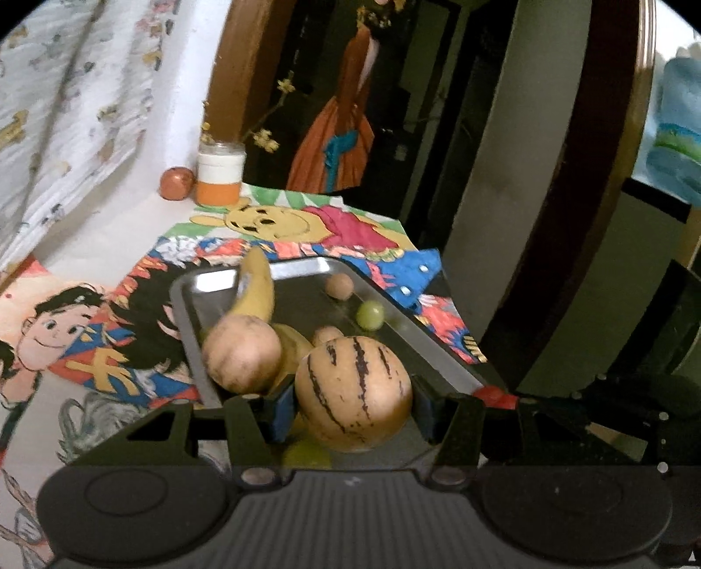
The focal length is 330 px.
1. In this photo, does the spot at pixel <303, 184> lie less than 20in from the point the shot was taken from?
nope
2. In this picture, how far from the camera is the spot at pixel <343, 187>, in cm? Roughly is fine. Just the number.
124
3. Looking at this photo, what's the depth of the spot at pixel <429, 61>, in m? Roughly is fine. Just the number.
1.90
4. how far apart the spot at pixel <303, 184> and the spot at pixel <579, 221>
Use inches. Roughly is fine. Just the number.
32
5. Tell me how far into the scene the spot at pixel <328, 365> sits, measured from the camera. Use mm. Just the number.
133
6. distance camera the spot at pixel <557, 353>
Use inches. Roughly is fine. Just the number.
29
